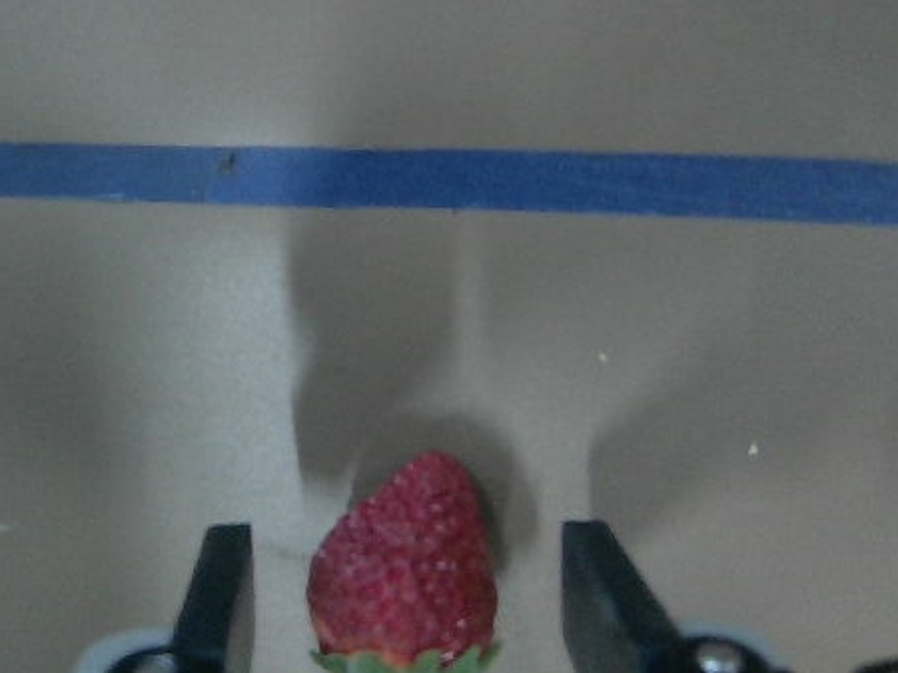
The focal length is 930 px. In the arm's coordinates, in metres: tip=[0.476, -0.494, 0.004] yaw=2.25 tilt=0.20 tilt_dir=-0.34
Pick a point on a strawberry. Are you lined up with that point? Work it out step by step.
Strawberry: at (402, 592)
Spot straight below the gripper: (406, 574)
Offset right in the picture ≈ 0.002 m
Offset up in the picture ≈ 0.010 m
Picture right, in the arm's axes = (cos(yaw), sin(yaw)) = (cos(2.25), sin(2.25)) = (-0.628, 0.778)
Picture up, in the arm's axes = (-sin(yaw), cos(yaw)) = (-0.778, -0.628)
Move = offset right × picture right + offset up × picture up = 0.002 × (-0.628, 0.778) + 0.010 × (-0.778, -0.628) = (-0.009, -0.005) m
New position = tip + move = (0.476, -0.494) + (-0.009, -0.005) = (0.467, -0.499) m
Length of the move = √((-0.009)² + (-0.005)²) = 0.010 m
Lined up (within 0.02 m)? 0.010 < 0.02, so yes
